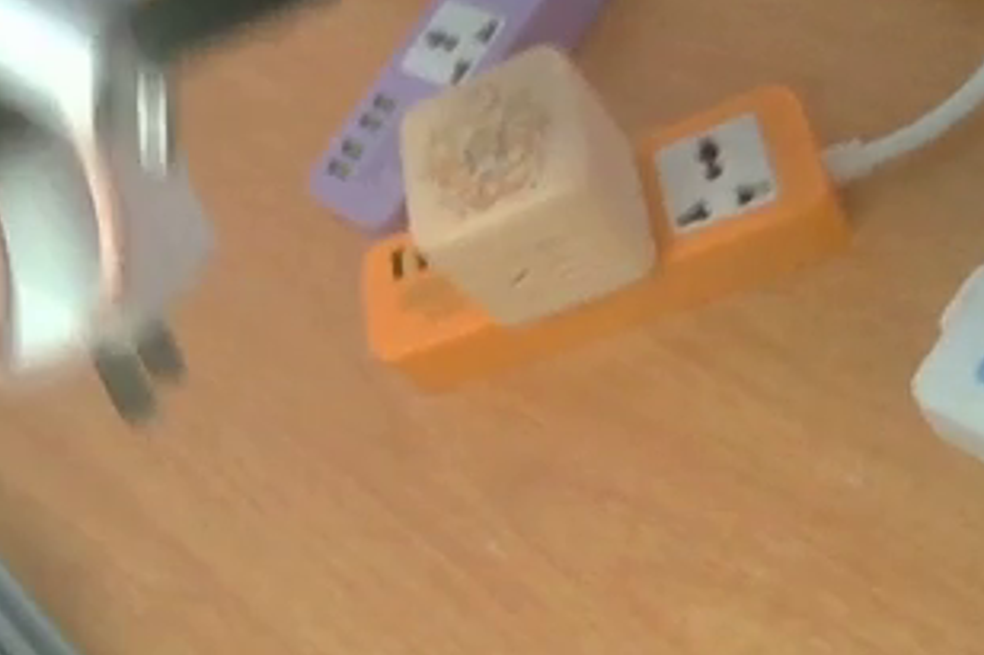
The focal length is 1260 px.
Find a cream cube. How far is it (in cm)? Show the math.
Position in the image: (525, 177)
Edge pixels: (470, 82), (575, 304)
Apparent size = √((575 - 470)² + (304 - 82)²) = 246 px
True size ≈ 7.3 cm
Depth = focal length · true size / apparent size = 1260 · 7.3 / 246 = 37.4 cm
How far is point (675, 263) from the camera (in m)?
0.385
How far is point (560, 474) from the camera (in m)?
0.406
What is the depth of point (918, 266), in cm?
37.4
